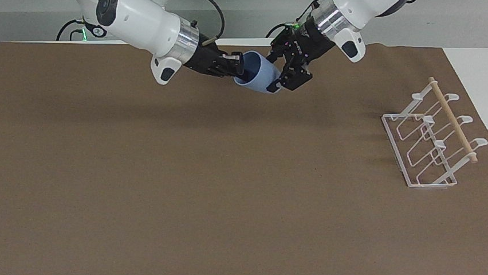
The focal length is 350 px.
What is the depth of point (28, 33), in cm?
196.0
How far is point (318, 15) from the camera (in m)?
0.666
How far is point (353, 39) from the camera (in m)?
0.653
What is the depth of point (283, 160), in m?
0.984
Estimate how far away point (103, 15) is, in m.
0.582
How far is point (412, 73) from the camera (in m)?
1.175
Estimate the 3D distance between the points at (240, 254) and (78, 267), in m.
0.377
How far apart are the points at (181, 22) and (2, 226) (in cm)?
67.2
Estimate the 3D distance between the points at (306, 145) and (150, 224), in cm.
48.5
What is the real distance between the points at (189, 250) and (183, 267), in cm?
4.2
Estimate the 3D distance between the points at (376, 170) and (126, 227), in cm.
68.2
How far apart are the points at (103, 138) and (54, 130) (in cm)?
14.9
